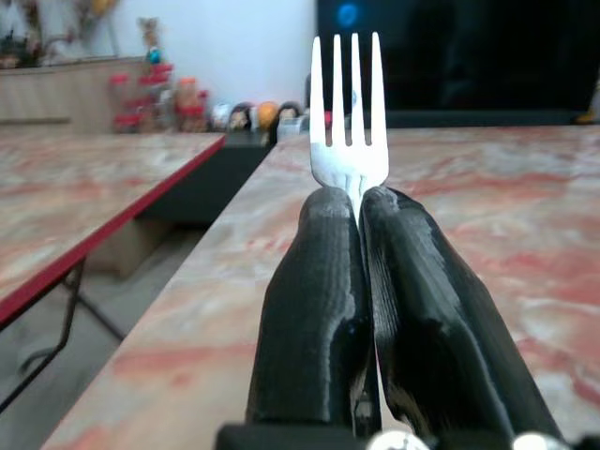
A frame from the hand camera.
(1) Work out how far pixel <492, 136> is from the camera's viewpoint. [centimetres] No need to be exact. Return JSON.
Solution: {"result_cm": 83}
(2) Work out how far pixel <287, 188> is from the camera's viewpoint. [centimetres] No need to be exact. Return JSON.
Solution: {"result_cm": 57}
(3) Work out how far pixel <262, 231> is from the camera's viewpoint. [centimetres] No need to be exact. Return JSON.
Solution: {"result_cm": 44}
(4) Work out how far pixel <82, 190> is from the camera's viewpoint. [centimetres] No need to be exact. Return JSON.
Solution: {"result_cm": 64}
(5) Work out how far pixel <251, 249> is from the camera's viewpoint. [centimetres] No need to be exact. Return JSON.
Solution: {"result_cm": 41}
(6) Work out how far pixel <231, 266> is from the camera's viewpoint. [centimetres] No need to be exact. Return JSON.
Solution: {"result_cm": 38}
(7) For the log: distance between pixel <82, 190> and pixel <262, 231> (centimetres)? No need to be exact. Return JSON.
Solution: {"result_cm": 38}
